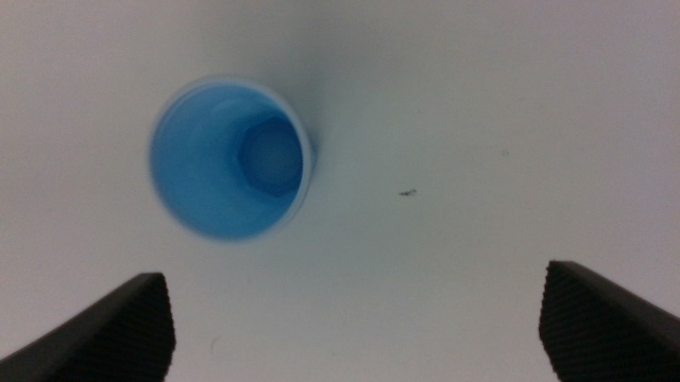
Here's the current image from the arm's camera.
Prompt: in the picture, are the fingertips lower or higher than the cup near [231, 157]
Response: lower

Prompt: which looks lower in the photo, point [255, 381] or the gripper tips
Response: point [255, 381]

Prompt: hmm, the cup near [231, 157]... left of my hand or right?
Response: left

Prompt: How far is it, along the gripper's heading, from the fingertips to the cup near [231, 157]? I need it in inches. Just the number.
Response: 5.9

